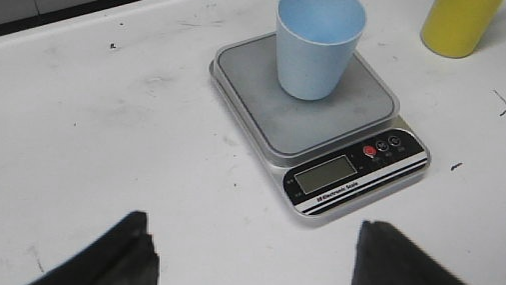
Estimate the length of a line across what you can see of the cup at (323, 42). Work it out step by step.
True size ≈ 6.7 cm
Edges: (276, 42), (356, 42)
Apparent size = 356 - 276 = 80 px
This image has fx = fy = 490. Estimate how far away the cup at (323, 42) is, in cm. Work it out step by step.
Distance from the camera = focal length * true size / apparent size = 490 * 6.7 / 80 = 41.0 cm
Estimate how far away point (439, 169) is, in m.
0.470
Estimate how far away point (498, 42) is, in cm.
58.8
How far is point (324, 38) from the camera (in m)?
0.457
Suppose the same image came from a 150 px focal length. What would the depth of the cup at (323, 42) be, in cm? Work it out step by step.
Distance from the camera = focal length * true size / apparent size = 150 * 6.7 / 80 = 12.6 cm
